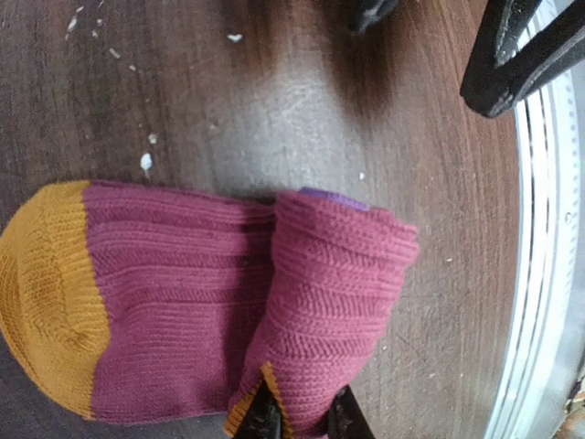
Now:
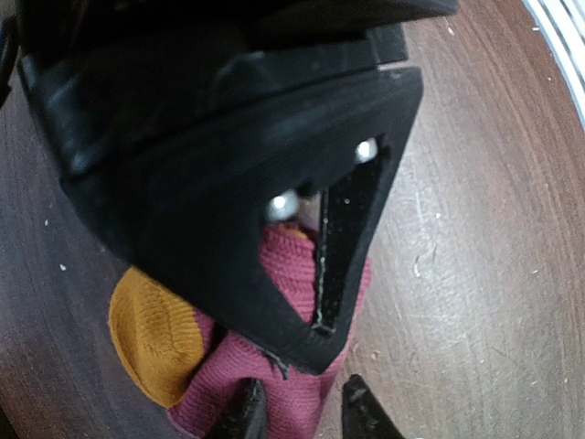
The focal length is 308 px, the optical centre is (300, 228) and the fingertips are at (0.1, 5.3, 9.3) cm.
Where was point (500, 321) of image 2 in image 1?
[408, 306]
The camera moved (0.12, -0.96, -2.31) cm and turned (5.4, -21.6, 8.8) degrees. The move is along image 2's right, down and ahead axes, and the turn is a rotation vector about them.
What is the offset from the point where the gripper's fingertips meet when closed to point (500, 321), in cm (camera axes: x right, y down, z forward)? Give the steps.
Match in image 1: (408, 306)
Lens distortion: too large to triangulate
Depth by eye ~ 11.7 cm
Right of the camera ~ 9.2 cm
Down from the camera ~ 4.3 cm
Offset = (right, down, depth) - fingertips = (9.2, 4.3, 11.7) - (0.1, 5.3, 9.3) = (9.1, -1.0, 2.4) cm
Between the fingers? no
